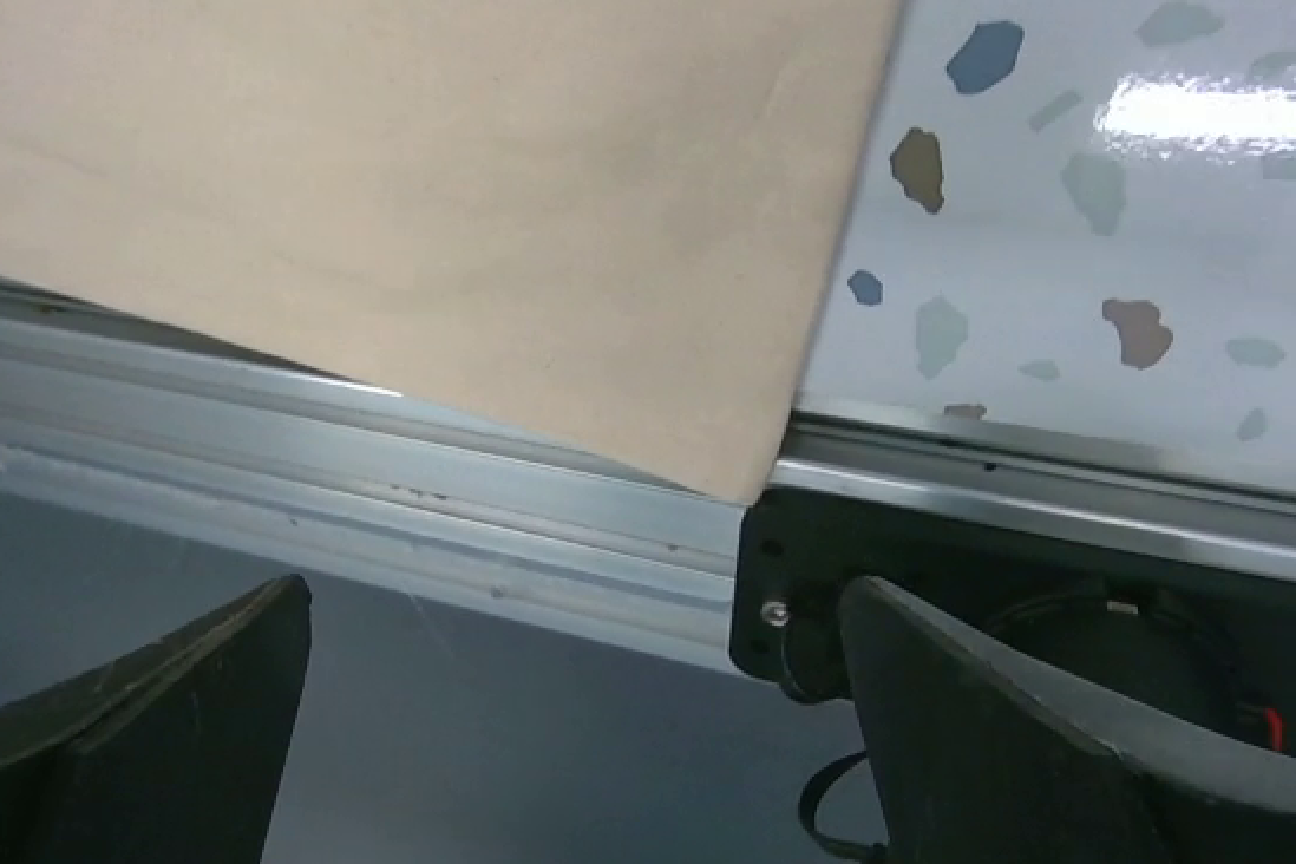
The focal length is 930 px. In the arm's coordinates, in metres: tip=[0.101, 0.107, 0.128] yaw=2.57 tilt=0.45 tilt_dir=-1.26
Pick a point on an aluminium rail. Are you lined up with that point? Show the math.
Aluminium rail: at (284, 489)
Where the gripper would land: (739, 307)
Error right in the picture: about -0.165 m
Error up in the picture: about -0.099 m
Picture right, in the arm's axes = (cos(yaw), sin(yaw)) = (cos(2.57), sin(2.57)) = (-0.841, 0.541)
Picture up, in the arm's axes = (-sin(yaw), cos(yaw)) = (-0.541, -0.841)
Move = error right * picture right + error up * picture up = -0.165 * (-0.841, 0.541) + (-0.099) * (-0.541, -0.841) = (0.192, -0.006) m
New position = tip + move = (0.101, 0.107) + (0.192, -0.006) = (0.293, 0.101) m
Length of the move = sqrt(0.192^2 + (-0.006)^2) = 0.192 m
Lined up (within 0.02 m)? 0.192 >= 0.02, so no
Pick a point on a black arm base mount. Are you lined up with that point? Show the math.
Black arm base mount: at (848, 548)
Where the gripper would land: (739, 307)
Error right in the picture: about 0.037 m
Error up in the picture: about -0.067 m
Picture right, in the arm's axes = (cos(yaw), sin(yaw)) = (cos(2.57), sin(2.57)) = (-0.841, 0.541)
Picture up, in the arm's axes = (-sin(yaw), cos(yaw)) = (-0.541, -0.841)
Move = error right * picture right + error up * picture up = 0.037 * (-0.841, 0.541) + (-0.067) * (-0.541, -0.841) = (0.005, 0.076) m
New position = tip + move = (0.101, 0.107) + (0.005, 0.076) = (0.106, 0.183) m
Length of the move = sqrt(0.005^2 + 0.076^2) = 0.076 m
Lined up (within 0.02 m)? 0.076 >= 0.02, so no
